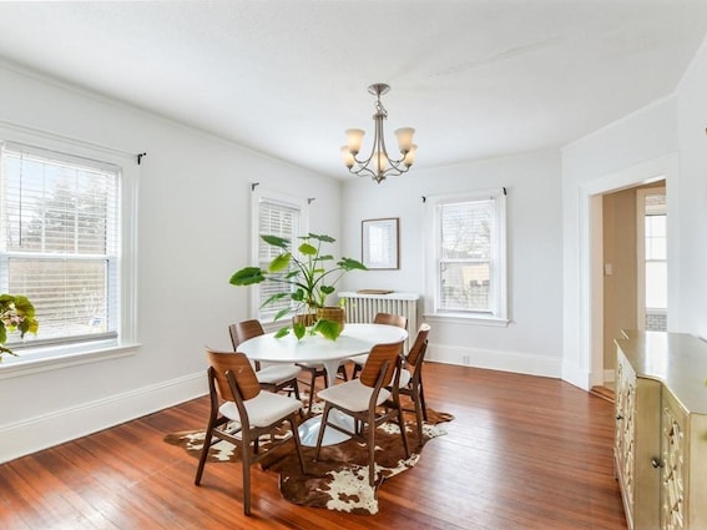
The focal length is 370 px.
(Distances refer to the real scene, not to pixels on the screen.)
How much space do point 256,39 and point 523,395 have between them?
148 inches

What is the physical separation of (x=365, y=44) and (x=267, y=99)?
3.51ft

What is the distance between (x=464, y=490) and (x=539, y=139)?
136 inches

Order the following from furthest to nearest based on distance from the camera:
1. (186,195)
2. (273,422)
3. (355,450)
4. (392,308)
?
(392,308)
(186,195)
(355,450)
(273,422)

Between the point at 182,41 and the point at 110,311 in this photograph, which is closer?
the point at 182,41

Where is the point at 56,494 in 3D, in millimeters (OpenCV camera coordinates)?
(-1668, 1289, 2042)

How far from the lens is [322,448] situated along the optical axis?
2617 millimetres

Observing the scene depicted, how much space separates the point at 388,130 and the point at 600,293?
2.73m

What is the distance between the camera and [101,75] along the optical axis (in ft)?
8.35

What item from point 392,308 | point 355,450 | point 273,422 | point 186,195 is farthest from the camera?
point 392,308

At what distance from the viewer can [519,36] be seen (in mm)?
2171

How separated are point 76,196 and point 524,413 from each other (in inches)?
159

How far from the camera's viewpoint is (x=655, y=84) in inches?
110

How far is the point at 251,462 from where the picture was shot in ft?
6.52

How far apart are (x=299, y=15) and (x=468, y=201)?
3446mm

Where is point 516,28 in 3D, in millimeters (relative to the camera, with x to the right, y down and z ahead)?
(892, -1298, 2089)

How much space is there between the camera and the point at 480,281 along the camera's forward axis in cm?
485

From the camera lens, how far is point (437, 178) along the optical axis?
16.7ft

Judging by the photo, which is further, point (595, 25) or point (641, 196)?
point (641, 196)

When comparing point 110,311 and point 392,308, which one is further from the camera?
point 392,308

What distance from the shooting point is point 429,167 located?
16.7ft

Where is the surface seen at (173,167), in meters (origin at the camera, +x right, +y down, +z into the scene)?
(-1.67, -0.91, 3.43)

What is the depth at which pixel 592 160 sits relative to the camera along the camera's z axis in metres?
3.83
